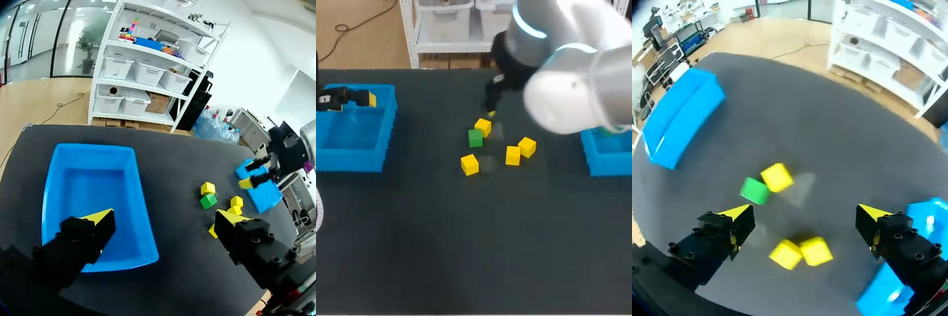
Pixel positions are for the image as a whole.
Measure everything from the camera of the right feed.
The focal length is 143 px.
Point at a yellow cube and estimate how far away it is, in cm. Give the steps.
Location: (777, 178)
Edge pixels: (770, 166), (784, 189)
Size in pixels = sqrt((784 - 770)**2 + (189 - 166)**2) = 27 px
Actual size ~ 3.6 cm
Depth = focal length * actual size / size in pixels = 143 * 3.6 / 27 = 19.1 cm
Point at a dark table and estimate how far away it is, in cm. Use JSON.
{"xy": [859, 154], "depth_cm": 23.1}
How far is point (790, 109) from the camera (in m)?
0.258
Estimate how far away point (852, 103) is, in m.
0.268
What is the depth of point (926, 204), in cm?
16.3
